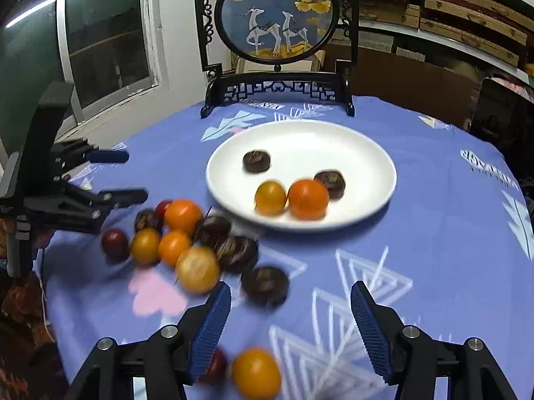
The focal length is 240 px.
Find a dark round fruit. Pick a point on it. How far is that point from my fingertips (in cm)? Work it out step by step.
Where the fingertips would meet: pixel (293, 290), depth: about 12.9 cm
Dark round fruit: pixel (265, 285), depth: about 18.3 cm
Forward = object depth - fingertip depth = 18.3 - 12.9 = 5.4 cm
Right of the fingertips: about -2.2 cm
Down from the fingertips: about 1.1 cm
Straight-line distance = sqrt(forward^2 + right^2 + down^2) = sqrt(5.4^2 + (-2.2)^2 + 1.1^2) = 5.9 cm
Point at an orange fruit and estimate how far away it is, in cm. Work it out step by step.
Location: (308, 195)
Edges: (288, 199), (329, 199)
Apparent span = 329 - 288 = 41 px
Physical span: about 4.4 cm
Depth = focal length * physical span / apparent span = 240 * 4.4 / 41 = 25.8 cm
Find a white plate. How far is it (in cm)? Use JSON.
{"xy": [301, 148], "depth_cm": 37.9}
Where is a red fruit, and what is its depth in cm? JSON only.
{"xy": [114, 242], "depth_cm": 21.4}
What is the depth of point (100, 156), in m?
0.20
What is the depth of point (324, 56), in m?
1.08
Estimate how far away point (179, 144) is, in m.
0.43
